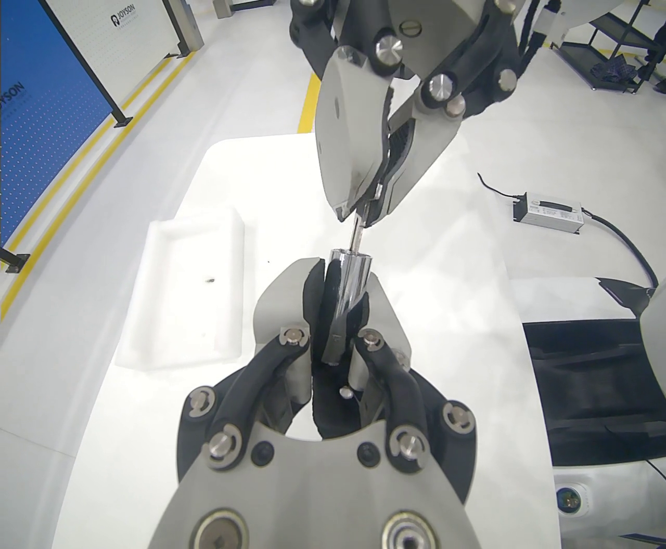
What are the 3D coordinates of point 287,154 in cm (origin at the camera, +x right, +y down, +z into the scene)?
(-7.0, -28.5, 56.0)

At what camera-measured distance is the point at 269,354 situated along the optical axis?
0.268 ft

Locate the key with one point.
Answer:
(358, 233)

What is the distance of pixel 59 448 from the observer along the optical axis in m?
0.90

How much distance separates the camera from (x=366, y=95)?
70 millimetres

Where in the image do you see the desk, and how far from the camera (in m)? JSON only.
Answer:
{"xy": [443, 312], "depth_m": 0.347}

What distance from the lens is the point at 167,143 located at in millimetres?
1844

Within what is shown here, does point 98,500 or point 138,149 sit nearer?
point 98,500

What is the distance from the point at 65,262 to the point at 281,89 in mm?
2003

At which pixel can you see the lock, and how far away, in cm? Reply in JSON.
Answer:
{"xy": [349, 284], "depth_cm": 10.3}

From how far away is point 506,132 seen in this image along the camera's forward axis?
1.46 metres

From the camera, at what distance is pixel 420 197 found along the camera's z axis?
45.0 centimetres

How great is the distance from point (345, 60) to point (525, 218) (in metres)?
1.46

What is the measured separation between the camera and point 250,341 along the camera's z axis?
1.193 feet

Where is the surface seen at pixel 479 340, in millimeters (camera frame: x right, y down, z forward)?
(213, 81, 323)

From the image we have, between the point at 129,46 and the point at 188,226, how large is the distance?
3.00 metres

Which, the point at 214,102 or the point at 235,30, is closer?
the point at 214,102

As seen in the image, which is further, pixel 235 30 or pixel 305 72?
pixel 235 30

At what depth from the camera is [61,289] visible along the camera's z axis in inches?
51.01

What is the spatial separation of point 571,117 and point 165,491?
2538 mm
